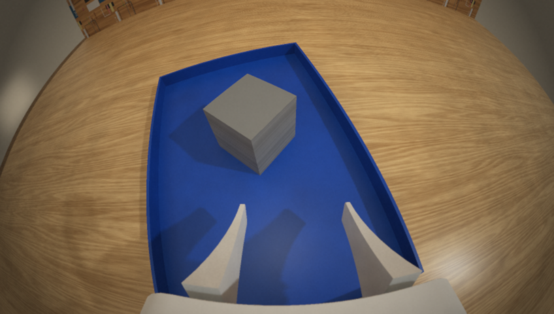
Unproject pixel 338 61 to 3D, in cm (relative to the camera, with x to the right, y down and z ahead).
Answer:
(8.2, -12.7, 25.5)

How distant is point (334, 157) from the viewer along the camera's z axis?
0.18m

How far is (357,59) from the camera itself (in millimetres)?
258

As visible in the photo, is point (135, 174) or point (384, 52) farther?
point (384, 52)

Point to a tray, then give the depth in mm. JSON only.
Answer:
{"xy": [276, 200], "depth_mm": 159}

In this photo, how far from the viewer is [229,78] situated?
9.40 inches

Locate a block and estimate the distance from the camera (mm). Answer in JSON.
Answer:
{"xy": [253, 121], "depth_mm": 137}

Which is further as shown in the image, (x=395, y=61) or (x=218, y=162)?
(x=395, y=61)

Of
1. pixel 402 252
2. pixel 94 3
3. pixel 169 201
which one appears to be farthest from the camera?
pixel 94 3

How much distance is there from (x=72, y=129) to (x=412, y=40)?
62.0 centimetres

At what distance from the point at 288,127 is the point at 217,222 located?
0.304 feet

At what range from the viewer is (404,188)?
161 mm

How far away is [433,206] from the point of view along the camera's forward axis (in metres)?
0.15

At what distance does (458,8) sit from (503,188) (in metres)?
0.94

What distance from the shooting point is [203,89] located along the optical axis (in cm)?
23.2

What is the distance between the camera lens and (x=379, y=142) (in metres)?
0.19

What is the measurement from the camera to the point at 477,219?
5.34 inches

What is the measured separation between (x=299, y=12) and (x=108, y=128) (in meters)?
0.40

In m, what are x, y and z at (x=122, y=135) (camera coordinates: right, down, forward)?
(-0.188, -0.026, 0.208)
